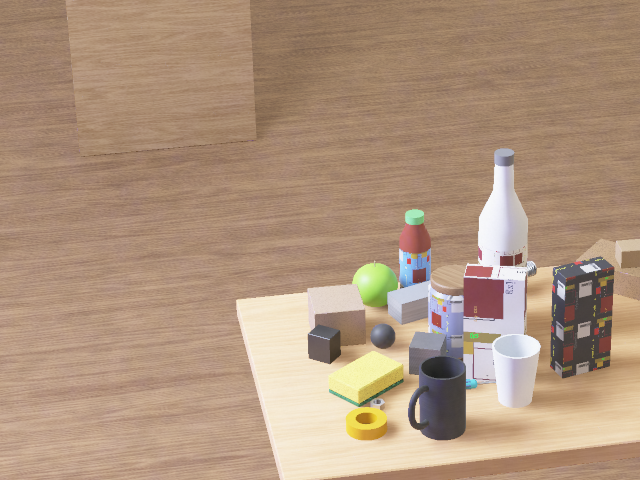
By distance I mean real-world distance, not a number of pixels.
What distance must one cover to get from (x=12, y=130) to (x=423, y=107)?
1296 mm

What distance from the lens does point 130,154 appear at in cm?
593.2

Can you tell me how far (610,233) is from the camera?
5375mm

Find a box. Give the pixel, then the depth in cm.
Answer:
(491, 314), 290.1 cm

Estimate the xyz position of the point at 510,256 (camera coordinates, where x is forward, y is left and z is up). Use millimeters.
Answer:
(3015, -294, -25)

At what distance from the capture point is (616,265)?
3.184 m

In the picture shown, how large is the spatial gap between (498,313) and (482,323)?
0.100 ft

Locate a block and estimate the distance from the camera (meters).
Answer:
[324,344], 3.005 meters

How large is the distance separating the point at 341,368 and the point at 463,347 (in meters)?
0.186

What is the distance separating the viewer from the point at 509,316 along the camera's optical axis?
9.503ft

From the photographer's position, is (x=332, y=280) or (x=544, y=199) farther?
(x=544, y=199)

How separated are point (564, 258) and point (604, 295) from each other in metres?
2.343

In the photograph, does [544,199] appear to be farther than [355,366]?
Yes

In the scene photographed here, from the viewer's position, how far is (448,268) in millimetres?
3015

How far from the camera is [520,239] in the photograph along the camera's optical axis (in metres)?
3.010

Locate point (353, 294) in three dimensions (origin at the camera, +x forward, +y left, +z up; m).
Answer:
(3.082, -0.053, -0.086)

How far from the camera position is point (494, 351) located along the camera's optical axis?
2.860m

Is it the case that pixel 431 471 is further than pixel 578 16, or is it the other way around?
pixel 578 16

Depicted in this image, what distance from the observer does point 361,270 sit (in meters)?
3.154
